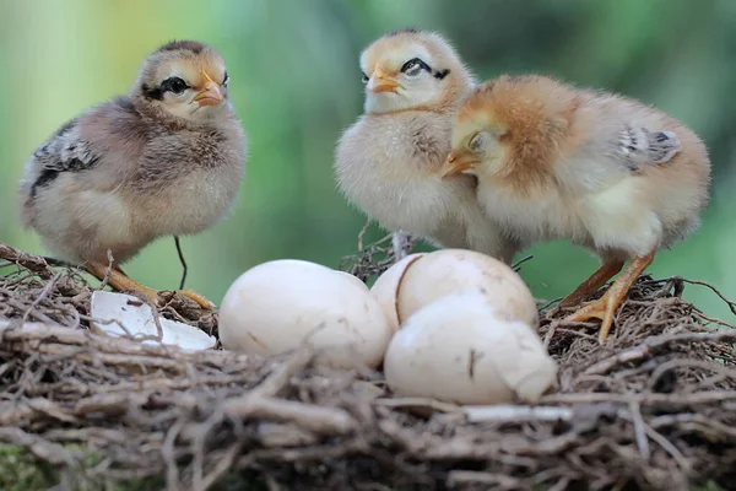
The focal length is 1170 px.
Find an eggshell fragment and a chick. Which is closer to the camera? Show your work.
Eggshell fragment: pixel (467, 355), depth ≈ 30.3 cm
Chick: pixel (582, 176), depth ≈ 35.6 cm
Comparison: 30.3 < 35.6
Closer: eggshell fragment
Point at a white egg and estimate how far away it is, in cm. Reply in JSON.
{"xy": [303, 314], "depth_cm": 32.5}
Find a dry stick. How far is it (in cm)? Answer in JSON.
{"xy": [292, 414], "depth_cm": 27.6}
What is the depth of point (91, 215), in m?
0.412
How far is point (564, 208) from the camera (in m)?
0.364
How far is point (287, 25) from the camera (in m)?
0.518
